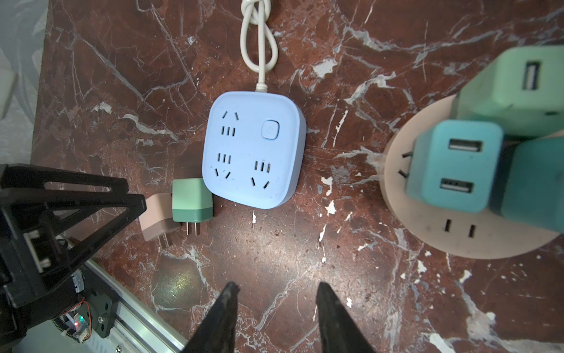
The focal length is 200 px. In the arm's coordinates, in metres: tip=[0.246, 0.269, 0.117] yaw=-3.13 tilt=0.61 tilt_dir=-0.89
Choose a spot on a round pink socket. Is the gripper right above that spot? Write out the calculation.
Round pink socket: at (457, 238)
Where the gripper would land: (317, 233)
Gap right in the image ≈ 0.098 m
Gap up in the image ≈ 0.012 m (measured parallel to the ground, though from here the point appears below the landing spot)
Image right, in the arm's axes = (cos(yaw), sin(yaw)) = (cos(-3.13), sin(-3.13)) = (-1.000, -0.012)
Image up, in the arm's axes = (-sin(yaw), cos(yaw)) = (0.012, -1.000)
Move = gap right × image right + gap up × image up = 0.098 × (-1.000, -0.012) + 0.012 × (0.012, -1.000) = (-0.098, -0.013) m
Target = tip + move = (0.246, 0.269) + (-0.098, -0.013) = (0.148, 0.256) m
Distance to move = √((-0.098)² + (-0.013)²) = 0.099 m
Lined up (within 0.02 m)? 0.099 ≥ 0.02, so no
